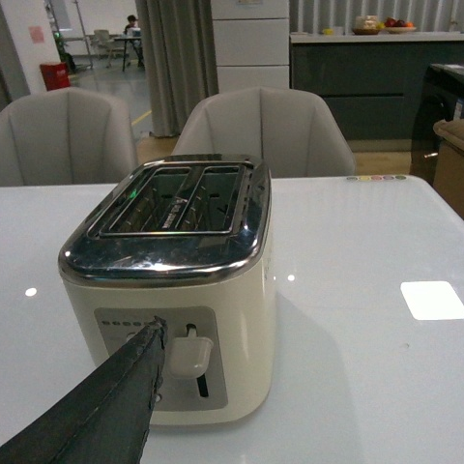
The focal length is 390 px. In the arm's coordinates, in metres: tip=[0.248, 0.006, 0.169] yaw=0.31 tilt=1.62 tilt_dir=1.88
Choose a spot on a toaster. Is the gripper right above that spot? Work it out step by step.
Toaster: at (175, 290)
Where the gripper would land: below the picture
Offset right in the picture ≈ -0.076 m
Offset up in the picture ≈ 0.126 m
Picture right, in the arm's axes = (cos(yaw), sin(yaw)) = (cos(0.31), sin(0.31)) = (0.952, 0.305)
Picture up, in the arm's axes = (-sin(yaw), cos(yaw)) = (-0.305, 0.952)
Move = offset right × picture right + offset up × picture up = -0.076 × (0.952, 0.305) + 0.126 × (-0.305, 0.952) = (-0.111, 0.097) m
Goal = tip + move = (0.248, 0.006) + (-0.111, 0.097) = (0.137, 0.103) m
Distance to move = √((-0.111)² + 0.097²) = 0.147 m
Lined up (within 0.02 m)? 0.147 ≥ 0.02, so no
